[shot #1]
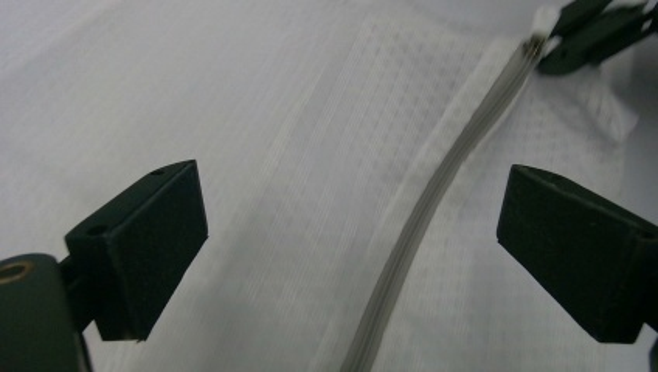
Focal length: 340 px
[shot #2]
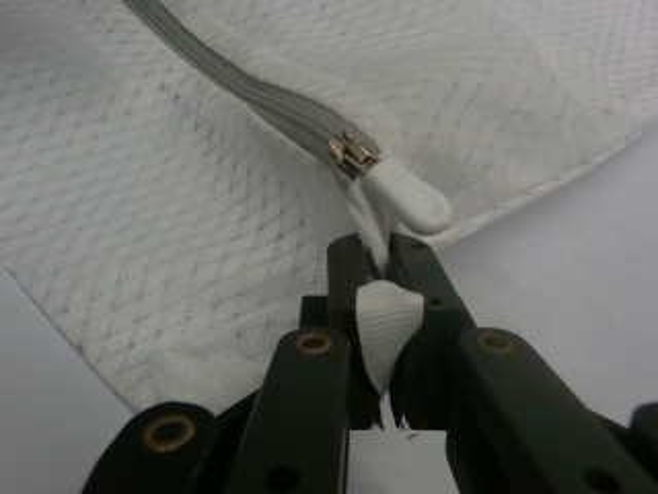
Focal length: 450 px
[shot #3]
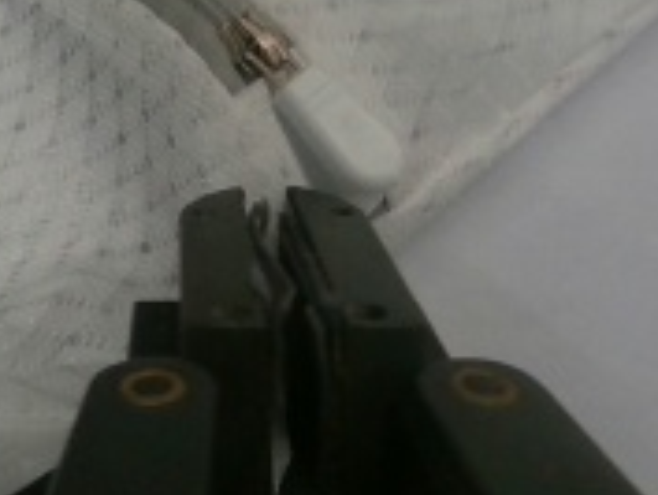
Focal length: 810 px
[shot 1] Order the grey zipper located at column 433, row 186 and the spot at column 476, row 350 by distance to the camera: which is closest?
The spot at column 476, row 350
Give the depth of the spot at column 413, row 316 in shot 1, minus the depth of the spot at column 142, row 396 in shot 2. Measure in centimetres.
4.4 cm
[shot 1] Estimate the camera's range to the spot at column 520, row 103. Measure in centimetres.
19.2 cm
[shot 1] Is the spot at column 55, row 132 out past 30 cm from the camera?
No
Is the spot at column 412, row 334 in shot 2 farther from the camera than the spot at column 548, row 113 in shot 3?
No
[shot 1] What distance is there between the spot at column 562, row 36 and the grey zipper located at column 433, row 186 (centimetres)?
11.3 cm
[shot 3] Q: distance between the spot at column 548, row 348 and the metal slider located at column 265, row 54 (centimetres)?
6.3 cm
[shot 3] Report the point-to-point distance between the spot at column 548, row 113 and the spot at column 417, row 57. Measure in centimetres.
2.2 cm
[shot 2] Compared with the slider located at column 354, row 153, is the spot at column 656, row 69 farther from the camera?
Yes
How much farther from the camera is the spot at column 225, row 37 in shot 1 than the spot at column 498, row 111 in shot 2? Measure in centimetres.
5.3 cm
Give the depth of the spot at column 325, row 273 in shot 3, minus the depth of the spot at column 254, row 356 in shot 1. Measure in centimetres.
-4.9 cm
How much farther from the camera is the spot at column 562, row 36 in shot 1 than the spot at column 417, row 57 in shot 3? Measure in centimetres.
5.4 cm
